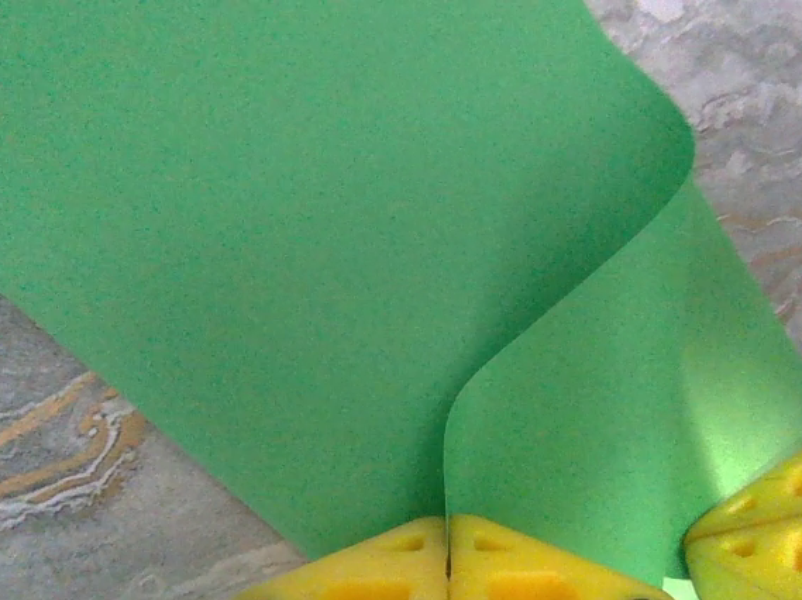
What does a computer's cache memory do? It keeps frequently used data close to the processor so that it can be reached faster.
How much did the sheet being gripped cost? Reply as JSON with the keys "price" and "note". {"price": null, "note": "The photo can't show what the sheet cost."}
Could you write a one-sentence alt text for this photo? A thin sheet curls over on a marble-patterned surface, with one edge pinched between the fingers of a gripper.
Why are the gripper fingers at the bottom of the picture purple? They aren't purple; the fingers at the bottom are yellow.
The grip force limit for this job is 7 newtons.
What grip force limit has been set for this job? The grip force limit is 7 newtons.
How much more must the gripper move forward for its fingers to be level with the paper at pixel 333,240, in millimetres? 12mm
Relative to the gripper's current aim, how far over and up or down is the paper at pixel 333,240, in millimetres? left 17mm, up 49mm
